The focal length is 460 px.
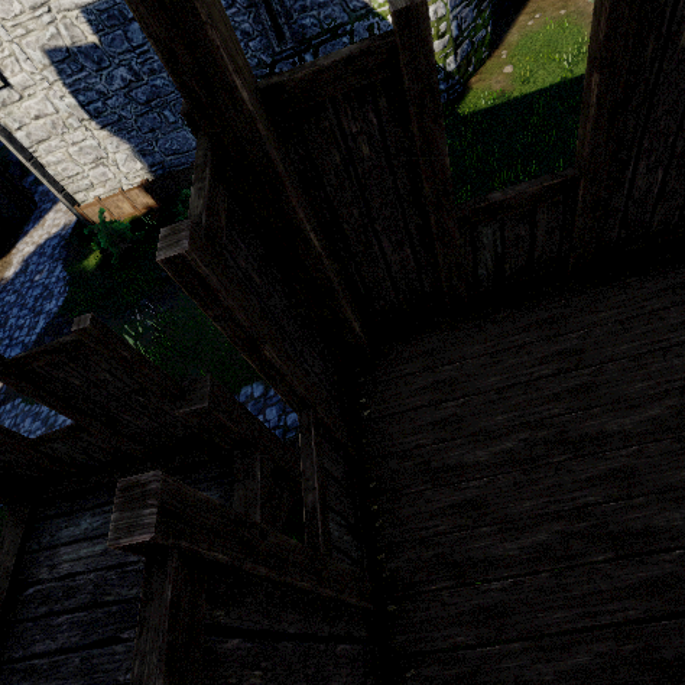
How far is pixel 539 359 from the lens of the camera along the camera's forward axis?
11.0 feet

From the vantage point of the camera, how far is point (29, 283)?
60.1ft

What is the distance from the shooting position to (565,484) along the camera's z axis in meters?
2.83

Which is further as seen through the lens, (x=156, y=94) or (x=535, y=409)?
(x=156, y=94)

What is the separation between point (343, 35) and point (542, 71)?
6764 mm

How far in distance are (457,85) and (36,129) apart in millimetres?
14137

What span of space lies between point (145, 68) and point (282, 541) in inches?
671

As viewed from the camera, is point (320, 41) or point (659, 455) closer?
point (659, 455)

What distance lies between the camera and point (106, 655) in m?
4.34

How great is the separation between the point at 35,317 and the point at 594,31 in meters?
19.1

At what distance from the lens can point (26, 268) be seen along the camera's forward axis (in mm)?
19051

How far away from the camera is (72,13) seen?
13.7m

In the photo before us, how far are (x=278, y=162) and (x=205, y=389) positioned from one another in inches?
103

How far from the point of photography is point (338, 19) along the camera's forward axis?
14.3 m

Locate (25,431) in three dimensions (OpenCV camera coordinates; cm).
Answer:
(-892, 257, 1320)

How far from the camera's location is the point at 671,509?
8.46ft

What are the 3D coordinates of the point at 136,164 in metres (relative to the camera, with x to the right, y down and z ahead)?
(-7.35, -6.31, 17.26)

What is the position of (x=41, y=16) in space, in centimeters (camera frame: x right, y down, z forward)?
(-832, -896, 1366)

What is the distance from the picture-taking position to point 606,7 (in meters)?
2.17

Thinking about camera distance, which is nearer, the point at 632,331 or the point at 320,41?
the point at 632,331

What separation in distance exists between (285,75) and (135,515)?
211 cm

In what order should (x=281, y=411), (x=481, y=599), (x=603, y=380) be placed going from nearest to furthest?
(x=481, y=599) → (x=603, y=380) → (x=281, y=411)

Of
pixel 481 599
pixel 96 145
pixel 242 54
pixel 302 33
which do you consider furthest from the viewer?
pixel 96 145
